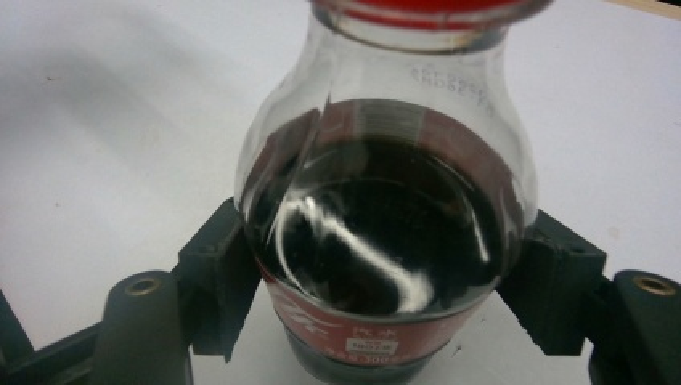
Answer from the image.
**Give me the depth of the bottle @ (386,233). No need to be exact.**
roughly 7 centimetres

**From where this photo was taken, how far away is the spot at pixel (444,202)? No need to be exact.**
roughly 7 centimetres

**Please compare the spot at pixel (587,281) and the spot at pixel (633,130) and say which is nearer to the camera.**
the spot at pixel (587,281)

**Figure out whether the spot at pixel (135,55) or the spot at pixel (151,190) is nearer the camera.**
the spot at pixel (151,190)

**How far away from the viewer does the spot at pixel (246,98) sit? No need to be exact.**
roughly 24 centimetres

